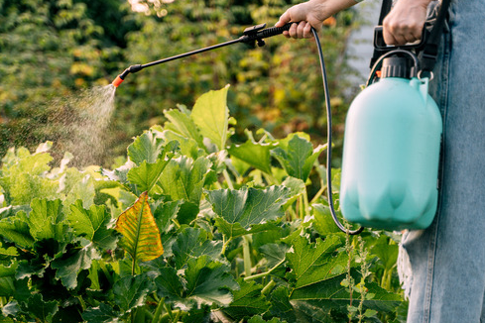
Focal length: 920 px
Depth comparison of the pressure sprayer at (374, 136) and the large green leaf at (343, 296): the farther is the large green leaf.
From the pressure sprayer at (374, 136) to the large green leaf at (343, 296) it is 51 centimeters.
